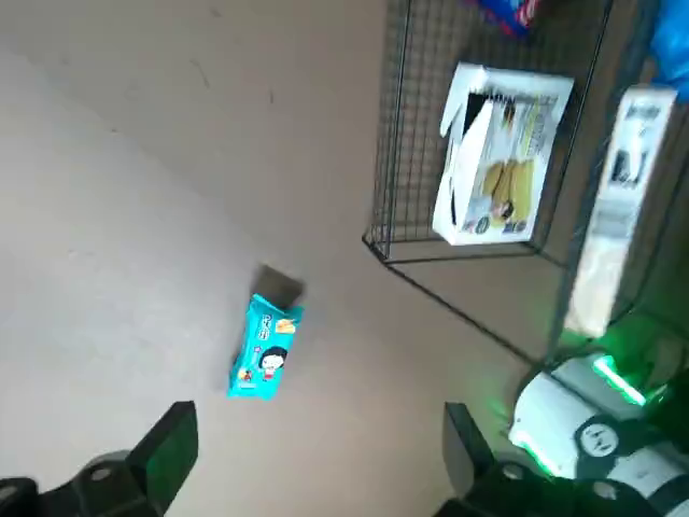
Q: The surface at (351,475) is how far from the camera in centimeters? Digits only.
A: 57.6
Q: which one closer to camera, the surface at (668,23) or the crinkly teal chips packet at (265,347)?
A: surface at (668,23)
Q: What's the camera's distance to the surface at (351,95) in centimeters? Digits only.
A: 37.4
